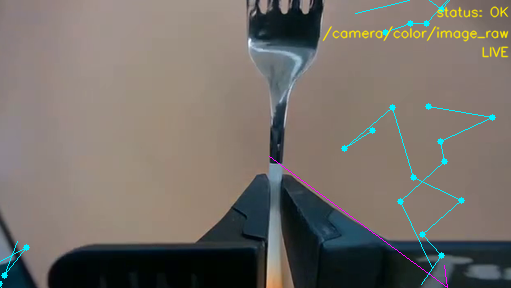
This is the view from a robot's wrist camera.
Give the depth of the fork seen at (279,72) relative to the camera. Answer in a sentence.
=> The fork seen at (279,72) lies at roughly 9.2 cm from the camera.
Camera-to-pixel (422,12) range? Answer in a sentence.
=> By my estimate, pixel (422,12) is 9.5 cm from the camera.
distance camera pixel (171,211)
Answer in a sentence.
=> In this image, the depth of pixel (171,211) is roughly 15.3 cm.
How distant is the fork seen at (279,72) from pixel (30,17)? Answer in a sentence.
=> Measured in 3D, the distance from pixel (30,17) to the fork seen at (279,72) is 21.2 cm.
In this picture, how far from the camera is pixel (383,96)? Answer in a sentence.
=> Pixel (383,96) sits 10.3 cm from the camera.
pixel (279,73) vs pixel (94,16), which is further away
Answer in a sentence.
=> Of the two, pixel (279,73) and pixel (94,16), the farther is pixel (94,16).
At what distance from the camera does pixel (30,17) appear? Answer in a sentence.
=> The depth at pixel (30,17) is 19.2 cm.
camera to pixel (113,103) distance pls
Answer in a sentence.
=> From the lens, pixel (113,103) is about 16.4 cm away.
